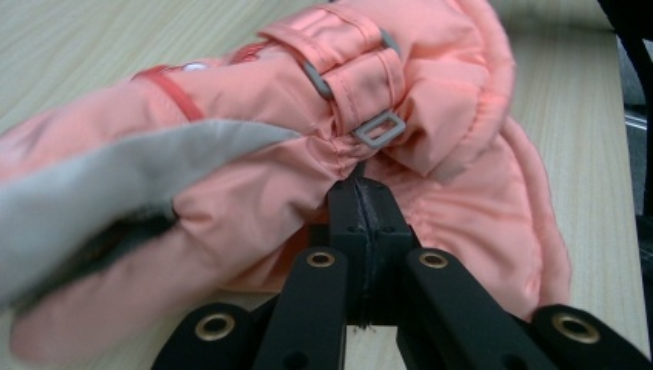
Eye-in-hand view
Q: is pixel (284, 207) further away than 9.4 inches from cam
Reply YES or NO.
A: NO
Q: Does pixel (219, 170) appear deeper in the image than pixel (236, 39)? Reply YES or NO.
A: NO
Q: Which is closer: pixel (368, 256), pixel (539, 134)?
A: Pixel (368, 256) is closer to the camera.
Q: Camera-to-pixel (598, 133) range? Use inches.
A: It's 8.0 inches away.
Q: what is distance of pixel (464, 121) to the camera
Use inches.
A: Its depth is about 4.4 inches.
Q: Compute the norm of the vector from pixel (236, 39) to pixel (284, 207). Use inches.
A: About 7.5 inches, straight-line.
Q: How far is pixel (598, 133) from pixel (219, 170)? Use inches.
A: Somewhere around 8.9 inches.
